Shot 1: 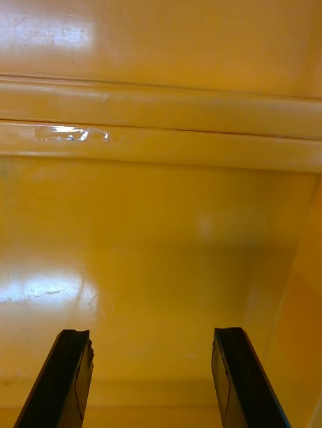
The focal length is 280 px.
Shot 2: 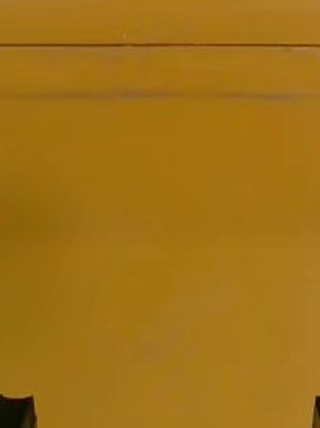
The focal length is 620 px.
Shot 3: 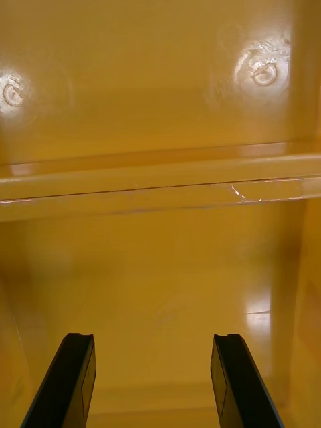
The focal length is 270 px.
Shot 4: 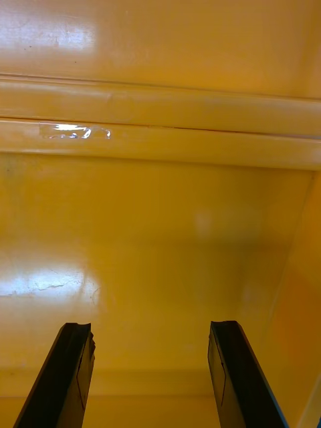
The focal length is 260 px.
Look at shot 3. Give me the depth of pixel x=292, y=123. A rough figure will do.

23 cm

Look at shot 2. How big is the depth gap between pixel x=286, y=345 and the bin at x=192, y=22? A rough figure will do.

13 cm

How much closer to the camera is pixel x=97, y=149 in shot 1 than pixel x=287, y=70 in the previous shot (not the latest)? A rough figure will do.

9 cm

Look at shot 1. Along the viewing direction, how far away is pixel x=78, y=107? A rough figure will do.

12 cm

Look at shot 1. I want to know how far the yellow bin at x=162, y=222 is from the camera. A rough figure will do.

20 cm

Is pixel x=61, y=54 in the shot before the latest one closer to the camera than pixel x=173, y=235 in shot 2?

yes

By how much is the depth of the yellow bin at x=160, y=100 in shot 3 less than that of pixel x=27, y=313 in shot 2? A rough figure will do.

7 cm

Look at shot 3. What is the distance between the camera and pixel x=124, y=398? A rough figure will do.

31 cm

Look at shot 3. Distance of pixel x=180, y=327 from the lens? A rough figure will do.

29 cm

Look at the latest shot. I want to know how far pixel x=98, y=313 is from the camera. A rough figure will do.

23 cm

